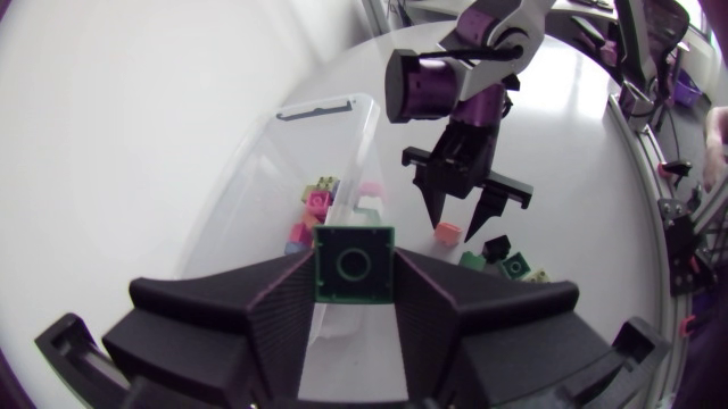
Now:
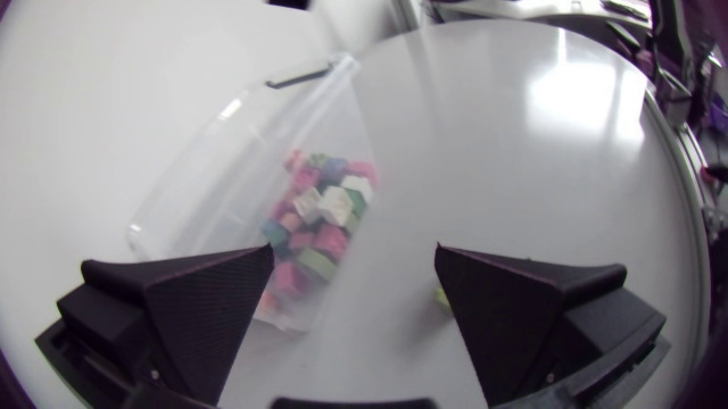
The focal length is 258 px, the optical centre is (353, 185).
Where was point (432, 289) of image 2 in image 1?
hidden
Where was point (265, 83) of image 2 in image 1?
[275, 116]
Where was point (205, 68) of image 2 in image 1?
[191, 90]
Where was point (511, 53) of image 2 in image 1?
hidden
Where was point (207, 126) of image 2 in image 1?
[228, 165]
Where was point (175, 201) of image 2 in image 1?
[213, 244]
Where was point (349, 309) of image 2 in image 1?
[385, 310]
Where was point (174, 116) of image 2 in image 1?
[167, 144]
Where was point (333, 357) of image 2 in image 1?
[380, 350]
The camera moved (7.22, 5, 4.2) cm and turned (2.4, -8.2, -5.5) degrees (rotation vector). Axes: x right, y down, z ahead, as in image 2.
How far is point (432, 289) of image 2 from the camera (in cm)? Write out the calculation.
Same point in image 1: hidden, so can't triangulate
Depth by eye ≈ 23.4 cm
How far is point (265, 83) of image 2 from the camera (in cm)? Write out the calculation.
Same point in image 1: (275, 116)
Lens distortion: too large to triangulate
Depth by eye ≈ 33.2 cm
